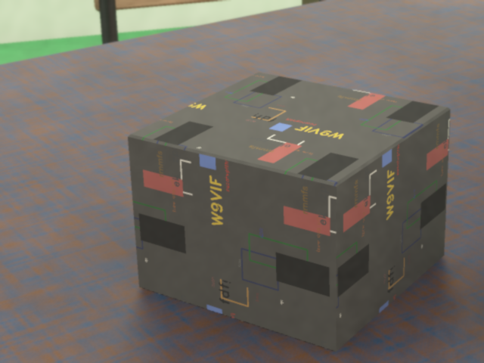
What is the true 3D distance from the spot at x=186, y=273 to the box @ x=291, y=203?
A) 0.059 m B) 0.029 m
A) 0.059 m
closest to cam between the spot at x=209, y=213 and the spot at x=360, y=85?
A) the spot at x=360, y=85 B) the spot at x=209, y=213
B) the spot at x=209, y=213
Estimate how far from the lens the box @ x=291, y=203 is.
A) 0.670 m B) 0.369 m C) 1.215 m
B) 0.369 m
